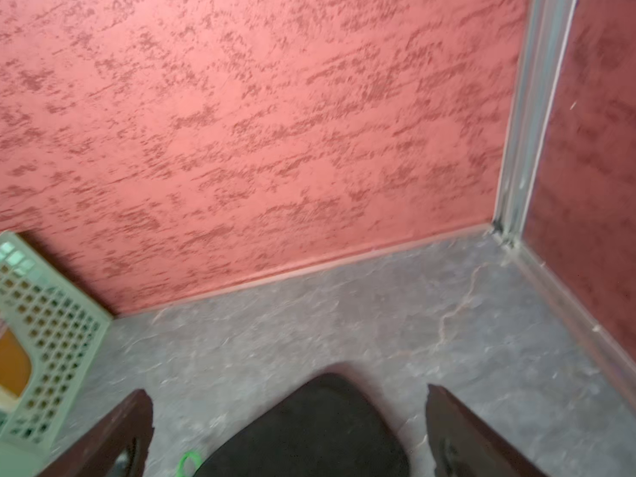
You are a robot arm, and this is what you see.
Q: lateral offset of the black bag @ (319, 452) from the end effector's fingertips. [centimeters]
From here, 4.1 cm right.
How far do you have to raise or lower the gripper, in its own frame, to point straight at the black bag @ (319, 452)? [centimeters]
It's 28.1 cm down in the gripper's frame.
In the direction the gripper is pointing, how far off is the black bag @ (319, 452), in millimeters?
I'd say 143 mm.
